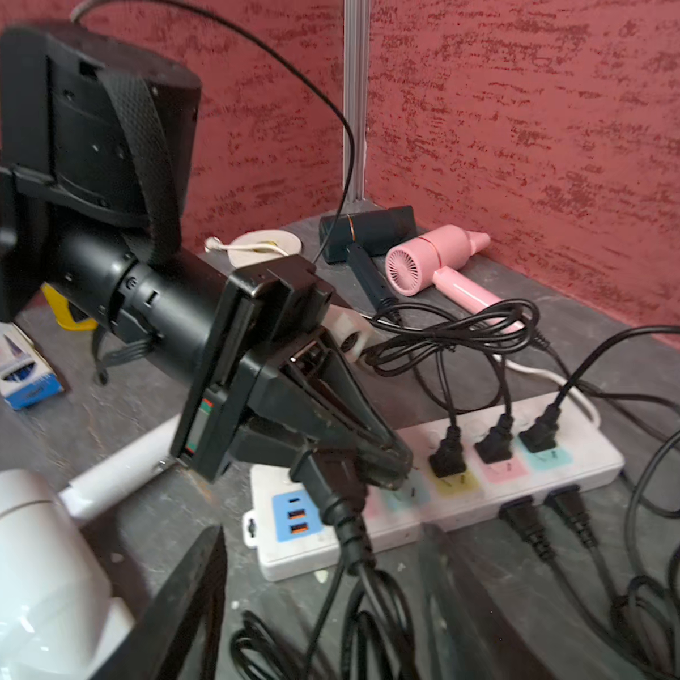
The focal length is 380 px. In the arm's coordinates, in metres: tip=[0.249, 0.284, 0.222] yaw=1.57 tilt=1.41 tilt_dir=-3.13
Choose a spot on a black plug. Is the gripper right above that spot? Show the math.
Black plug: pixel (326, 479)
Where the gripper would land: below the image
Error right in the image ≈ -0.001 m
Error up in the image ≈ 0.038 m
Image right, in the arm's axes = (cos(yaw), sin(yaw)) = (cos(1.57), sin(1.57)) = (0.001, 1.000)
Image up, in the arm's axes = (-sin(yaw), cos(yaw)) = (-1.000, 0.001)
Move = error right * image right + error up * image up = -0.001 * (0.001, 1.000) + 0.038 * (-1.000, 0.001) = (-0.038, -0.001) m
Target = tip + move = (0.249, 0.284) + (-0.038, -0.001) = (0.211, 0.283) m
Distance to move = sqrt((-0.038)^2 + (-0.001)^2) = 0.038 m
Lined up (within 0.02 m)? 0.038 >= 0.02, so no
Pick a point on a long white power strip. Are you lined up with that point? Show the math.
Long white power strip: pixel (603, 459)
Where the gripper would land: below the image
Error right in the image ≈ 0.221 m
Error up in the image ≈ 0.152 m
Image right, in the arm's axes = (cos(yaw), sin(yaw)) = (cos(1.57), sin(1.57)) = (0.001, 1.000)
Image up, in the arm's axes = (-sin(yaw), cos(yaw)) = (-1.000, 0.001)
Move = error right * image right + error up * image up = 0.221 * (0.001, 1.000) + 0.152 * (-1.000, 0.001) = (-0.152, 0.221) m
Target = tip + move = (0.249, 0.284) + (-0.152, 0.221) = (0.097, 0.505) m
Distance to move = sqrt((-0.152)^2 + 0.221^2) = 0.268 m
Lined up (within 0.02 m)? 0.268 >= 0.02, so no
